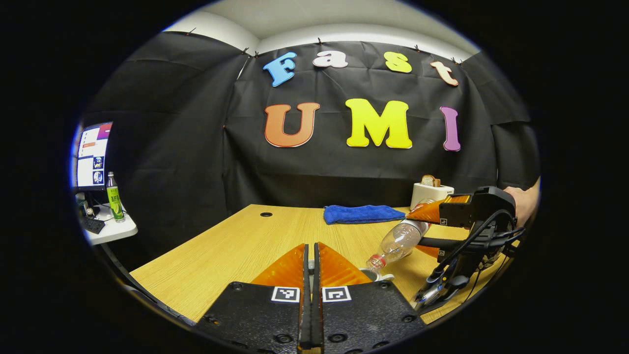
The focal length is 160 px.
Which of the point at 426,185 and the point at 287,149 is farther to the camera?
the point at 287,149

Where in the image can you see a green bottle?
[114, 196]

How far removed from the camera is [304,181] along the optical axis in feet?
2.514

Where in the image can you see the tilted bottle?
(400, 241)

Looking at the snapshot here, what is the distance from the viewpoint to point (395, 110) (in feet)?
2.194

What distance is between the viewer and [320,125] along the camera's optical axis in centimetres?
75.4

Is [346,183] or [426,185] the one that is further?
[346,183]

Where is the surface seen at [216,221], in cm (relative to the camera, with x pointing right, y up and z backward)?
(-55.8, -27.6, -77.3)

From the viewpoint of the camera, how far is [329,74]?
0.731 metres

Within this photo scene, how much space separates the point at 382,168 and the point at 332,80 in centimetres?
62.8

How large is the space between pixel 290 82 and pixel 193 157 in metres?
0.743

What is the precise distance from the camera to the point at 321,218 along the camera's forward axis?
24.26 inches

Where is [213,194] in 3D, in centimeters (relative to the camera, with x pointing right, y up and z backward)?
(-56.1, -9.3, -76.7)

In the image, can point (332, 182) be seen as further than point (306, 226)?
Yes

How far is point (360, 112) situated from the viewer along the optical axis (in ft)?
2.321

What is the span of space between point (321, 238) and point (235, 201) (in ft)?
2.078

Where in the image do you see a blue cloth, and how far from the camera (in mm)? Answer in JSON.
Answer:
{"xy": [361, 214], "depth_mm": 594}

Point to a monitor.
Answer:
(92, 155)

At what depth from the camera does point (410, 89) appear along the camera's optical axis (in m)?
0.638

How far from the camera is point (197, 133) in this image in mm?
651

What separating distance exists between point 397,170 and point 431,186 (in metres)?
0.197
